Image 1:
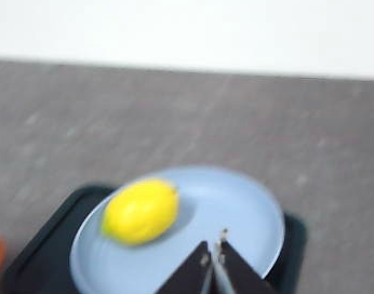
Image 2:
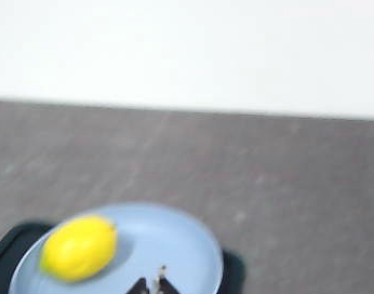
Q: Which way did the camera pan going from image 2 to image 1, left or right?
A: left
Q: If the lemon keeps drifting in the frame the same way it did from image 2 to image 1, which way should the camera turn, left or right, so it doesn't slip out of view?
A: right
